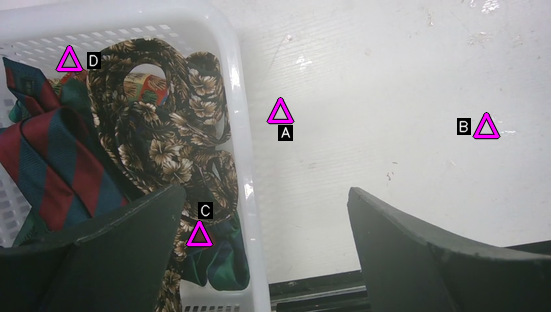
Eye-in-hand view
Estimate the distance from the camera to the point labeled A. Somewhere near 296 millimeters.
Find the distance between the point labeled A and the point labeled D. Around 195 millimeters, point to point.
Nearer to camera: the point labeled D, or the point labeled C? Should be the point labeled D.
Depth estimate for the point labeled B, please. Estimated at 280 millimeters.
